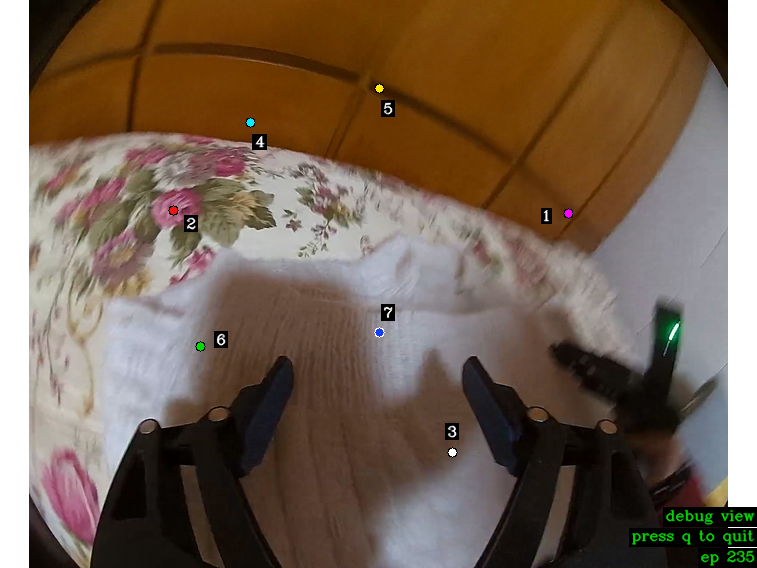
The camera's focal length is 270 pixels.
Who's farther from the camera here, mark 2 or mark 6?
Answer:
Mark 2.
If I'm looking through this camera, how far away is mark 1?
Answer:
70.6 cm.
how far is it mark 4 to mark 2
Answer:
25.3 cm.
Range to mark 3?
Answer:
16.5 cm.
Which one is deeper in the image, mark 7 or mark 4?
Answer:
Mark 4.
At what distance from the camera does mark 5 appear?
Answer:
35.2 cm.
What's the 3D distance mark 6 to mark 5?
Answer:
44.1 cm.
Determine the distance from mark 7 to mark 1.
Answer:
85.1 cm.
